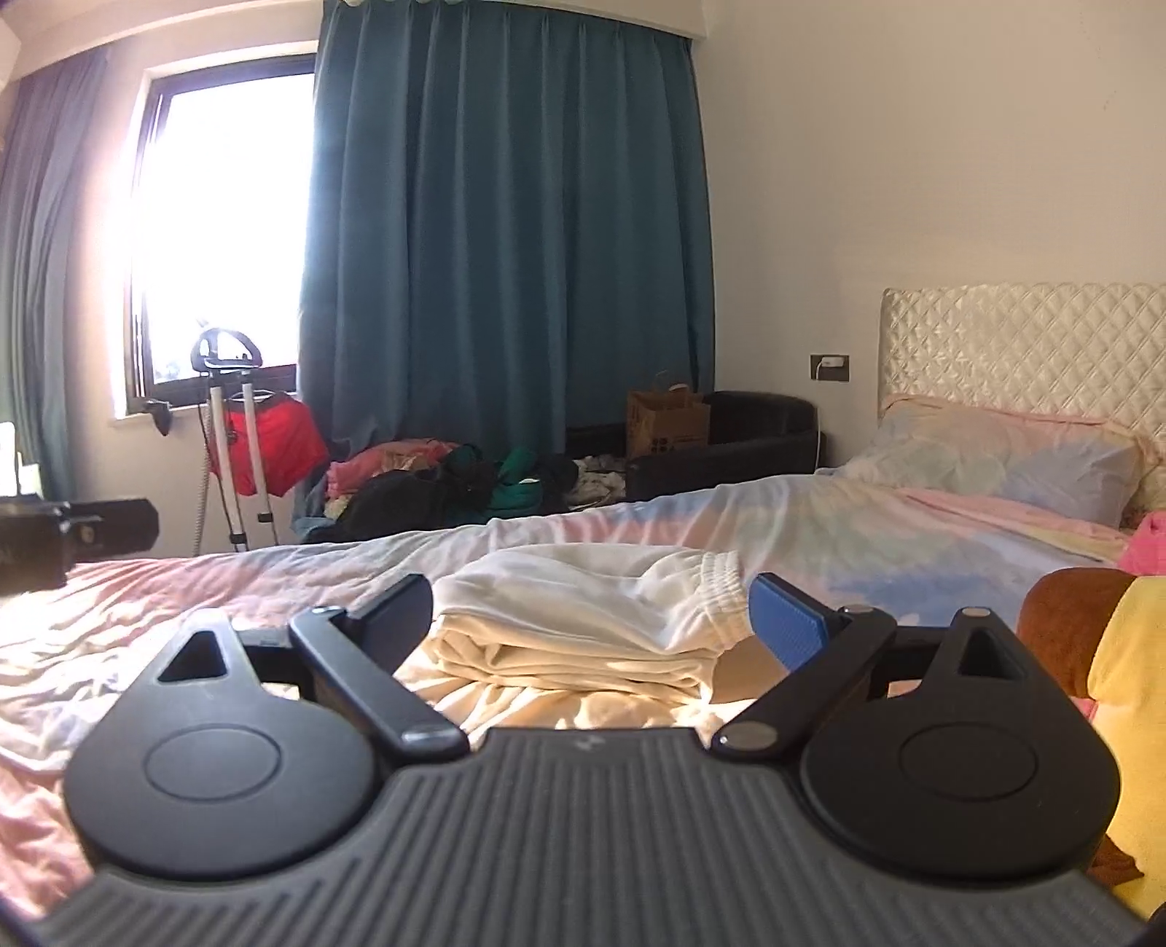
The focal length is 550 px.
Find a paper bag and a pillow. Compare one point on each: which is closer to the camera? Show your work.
Paper bag: pixel (667, 423), depth ≈ 184.6 cm
Pillow: pixel (999, 460), depth ≈ 84.3 cm
Depths: 84.3 < 184.6
Answer: pillow
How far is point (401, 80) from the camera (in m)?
1.554
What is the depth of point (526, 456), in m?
1.571
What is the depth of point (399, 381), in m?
1.733
